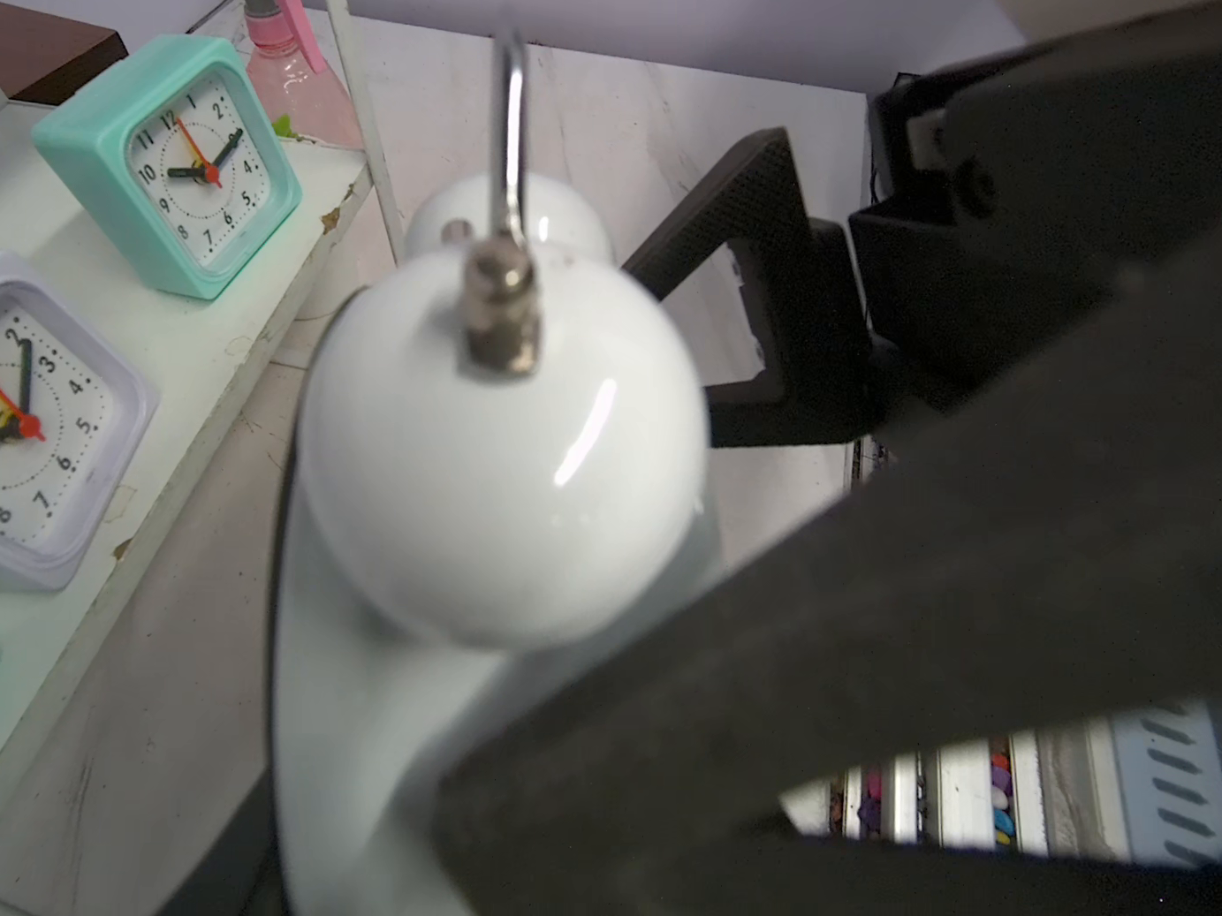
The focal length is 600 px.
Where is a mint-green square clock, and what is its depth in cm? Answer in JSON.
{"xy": [161, 146], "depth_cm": 18.3}
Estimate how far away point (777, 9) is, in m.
0.566
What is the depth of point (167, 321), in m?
0.209
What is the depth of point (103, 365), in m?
0.171
